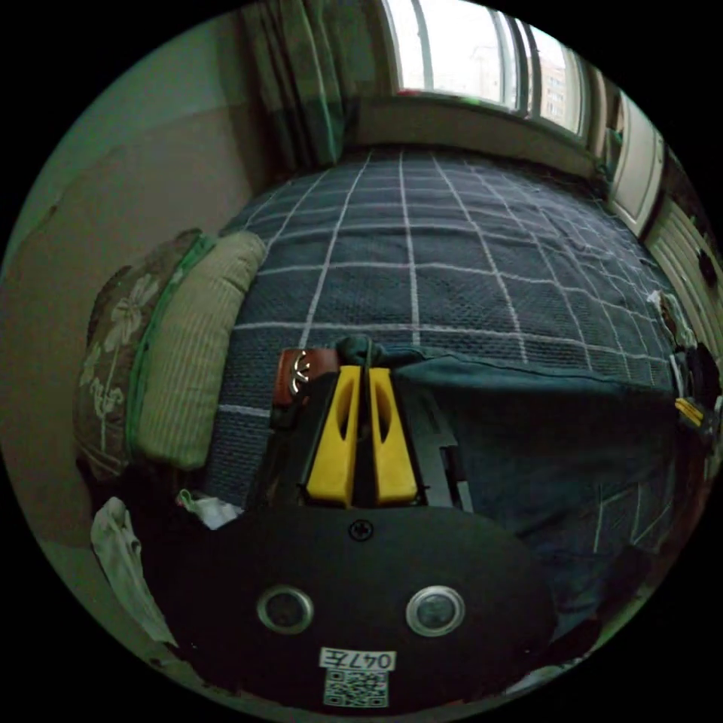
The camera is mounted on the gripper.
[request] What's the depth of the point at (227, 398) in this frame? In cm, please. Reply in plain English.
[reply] 33 centimetres from the camera.
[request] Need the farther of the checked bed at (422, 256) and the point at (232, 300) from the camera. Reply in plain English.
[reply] the checked bed at (422, 256)
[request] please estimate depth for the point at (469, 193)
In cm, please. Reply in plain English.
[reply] I'd estimate 59 centimetres.
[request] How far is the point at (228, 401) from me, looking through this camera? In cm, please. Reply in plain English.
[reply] It's about 33 centimetres away.
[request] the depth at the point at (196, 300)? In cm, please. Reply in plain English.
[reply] Close to 28 centimetres.
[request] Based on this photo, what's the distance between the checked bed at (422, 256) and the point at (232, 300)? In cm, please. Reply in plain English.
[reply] Looks like 40 centimetres.
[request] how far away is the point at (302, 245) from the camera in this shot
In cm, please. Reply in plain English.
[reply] Depth: 50 centimetres.
